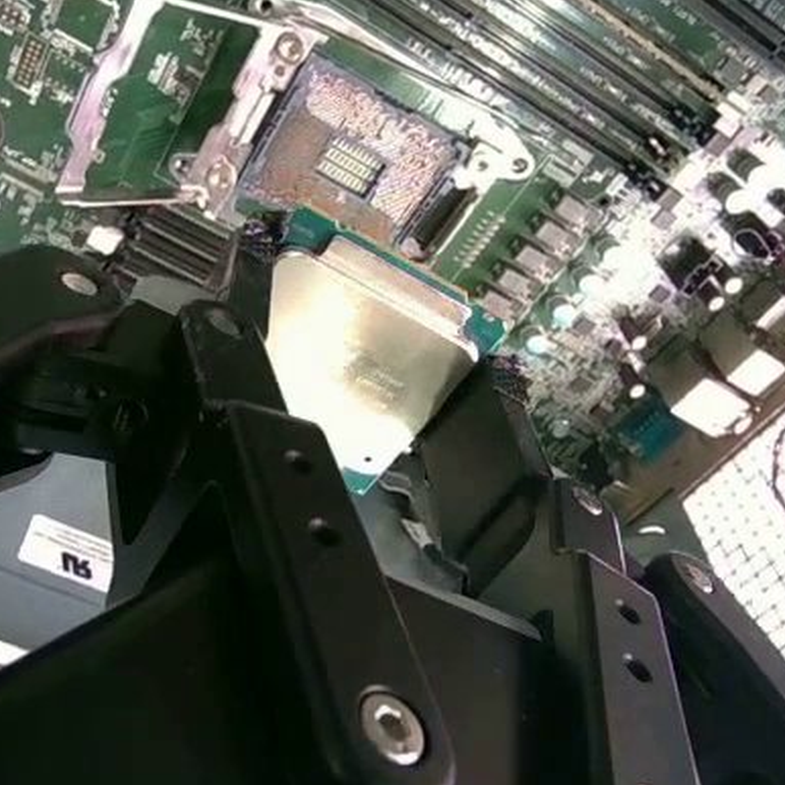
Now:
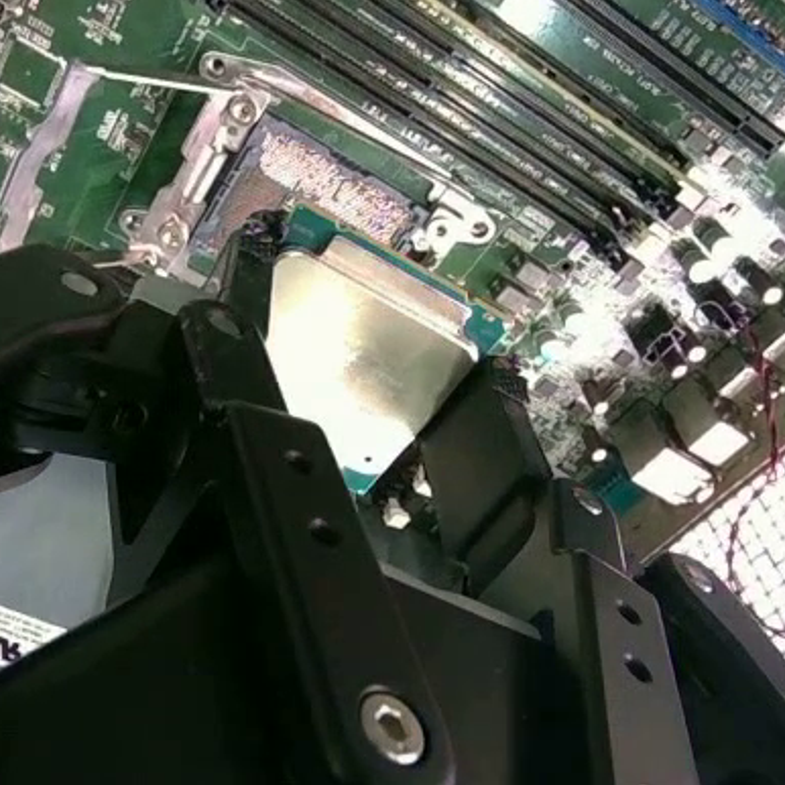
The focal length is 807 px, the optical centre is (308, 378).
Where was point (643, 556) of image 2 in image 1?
[683, 489]
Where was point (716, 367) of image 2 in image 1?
[752, 301]
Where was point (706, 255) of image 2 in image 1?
[742, 185]
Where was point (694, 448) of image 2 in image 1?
[732, 378]
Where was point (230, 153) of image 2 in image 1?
[278, 93]
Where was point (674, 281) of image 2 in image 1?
[709, 214]
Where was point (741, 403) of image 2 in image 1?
[777, 334]
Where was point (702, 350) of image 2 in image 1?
[739, 282]
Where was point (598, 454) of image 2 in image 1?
[637, 391]
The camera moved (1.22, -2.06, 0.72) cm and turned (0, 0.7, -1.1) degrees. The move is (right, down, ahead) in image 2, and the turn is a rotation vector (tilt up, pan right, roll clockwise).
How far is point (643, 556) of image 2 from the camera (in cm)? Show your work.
In image 1: (683, 489)
Lens distortion: small
Corrected for the turn = (683, 489) rotated by (0, -0.7, 1.1) degrees = (669, 495)
Shift in y = 495 - 556 = -61 px
Pixels from centre = 495 - 378 = 117 px
Depth = (focal length * move down - pixels from centre * move ahead) / shift = (807 * (-2.06) - 117 * 0.72) / (-61) = (-1662.42 - 84.24) / (-61) = -1746.66 / (-61) = 28.6 cm
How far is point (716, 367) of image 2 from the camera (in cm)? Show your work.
In image 1: (752, 301)
Lens distortion: small
Corrected for the turn = (752, 301) rotated by (0, -0.7, 1.1) degrees = (741, 310)
Shift in y = 310 - 367 = -57 px
Pixels from centre = 310 - 378 = -68 px
Depth = (focal length * move down - pixels from centre * move ahead) / shift = (807 * (-2.06) - (-68) * 0.72) / (-57) = (-1662.42 - (-48.96)) / (-57) = -1613.46 / (-57) = 28.3 cm
